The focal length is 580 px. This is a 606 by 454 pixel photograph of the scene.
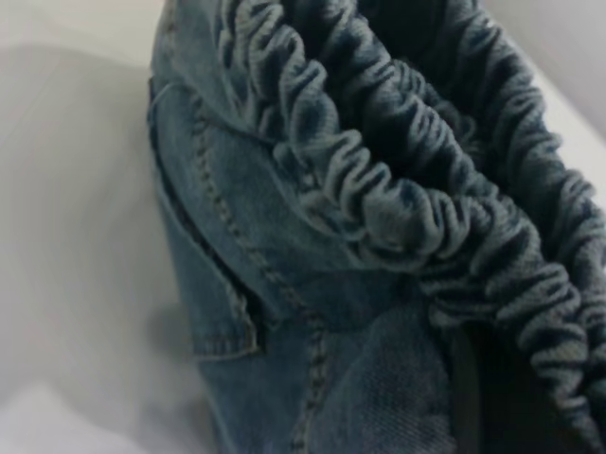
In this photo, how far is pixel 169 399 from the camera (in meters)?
0.294

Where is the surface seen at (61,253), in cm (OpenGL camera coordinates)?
(-11.3, -0.9, -26.6)

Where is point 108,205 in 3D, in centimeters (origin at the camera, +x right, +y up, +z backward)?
(-9.7, 1.4, -28.0)

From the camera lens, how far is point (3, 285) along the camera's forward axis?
253mm

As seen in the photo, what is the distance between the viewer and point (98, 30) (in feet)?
0.930

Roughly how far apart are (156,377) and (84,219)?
3.37 inches

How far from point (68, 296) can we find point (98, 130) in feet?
0.262

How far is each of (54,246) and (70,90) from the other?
0.241ft

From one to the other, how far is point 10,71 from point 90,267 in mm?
93

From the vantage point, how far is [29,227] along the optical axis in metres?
0.259

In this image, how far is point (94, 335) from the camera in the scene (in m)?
0.273

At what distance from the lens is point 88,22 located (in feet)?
0.920

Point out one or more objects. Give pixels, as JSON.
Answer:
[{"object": "ruffled waistband", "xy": [378, 190]}]

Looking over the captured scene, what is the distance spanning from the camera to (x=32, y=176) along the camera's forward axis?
0.854 ft

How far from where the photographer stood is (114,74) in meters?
0.287
